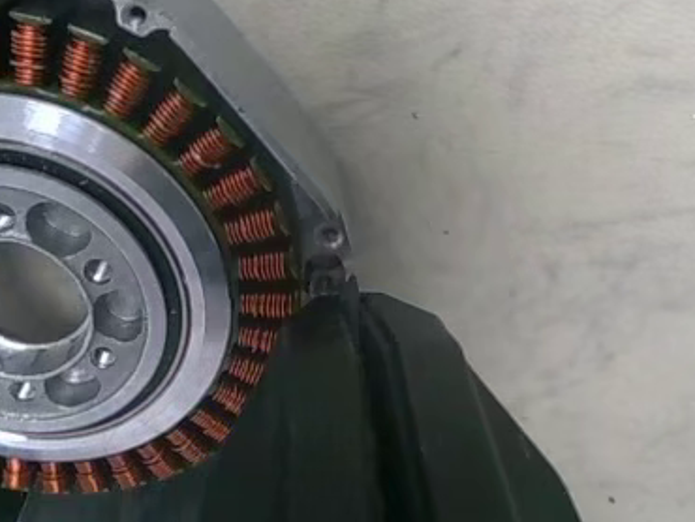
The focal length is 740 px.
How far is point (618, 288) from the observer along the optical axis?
0.391 ft

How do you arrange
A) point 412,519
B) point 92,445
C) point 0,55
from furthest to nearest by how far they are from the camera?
point 92,445, point 0,55, point 412,519

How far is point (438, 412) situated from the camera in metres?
0.070

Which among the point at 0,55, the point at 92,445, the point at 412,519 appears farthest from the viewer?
the point at 92,445

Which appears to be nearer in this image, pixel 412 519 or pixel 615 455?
pixel 412 519

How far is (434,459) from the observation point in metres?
0.065

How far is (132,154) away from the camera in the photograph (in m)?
0.091

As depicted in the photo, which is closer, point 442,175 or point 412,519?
point 412,519

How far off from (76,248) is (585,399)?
8.6cm

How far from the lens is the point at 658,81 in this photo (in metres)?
0.106

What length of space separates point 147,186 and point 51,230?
1.9 cm

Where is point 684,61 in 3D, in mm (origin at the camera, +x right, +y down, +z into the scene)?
(45, -27, 104)

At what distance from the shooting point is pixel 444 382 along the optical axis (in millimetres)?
74

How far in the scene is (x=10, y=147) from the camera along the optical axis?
9.0 cm

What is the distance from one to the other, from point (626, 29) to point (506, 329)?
0.049m

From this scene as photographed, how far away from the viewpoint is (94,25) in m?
0.086

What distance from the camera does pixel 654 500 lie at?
135 millimetres

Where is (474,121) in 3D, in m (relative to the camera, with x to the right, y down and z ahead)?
(0.019, -0.021, 0.112)

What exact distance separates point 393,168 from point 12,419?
2.84 inches

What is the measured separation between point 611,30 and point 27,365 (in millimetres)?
99

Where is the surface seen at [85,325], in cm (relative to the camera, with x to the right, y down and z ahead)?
(-4.0, 1.0, 11.1)

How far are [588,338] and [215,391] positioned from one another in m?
0.060
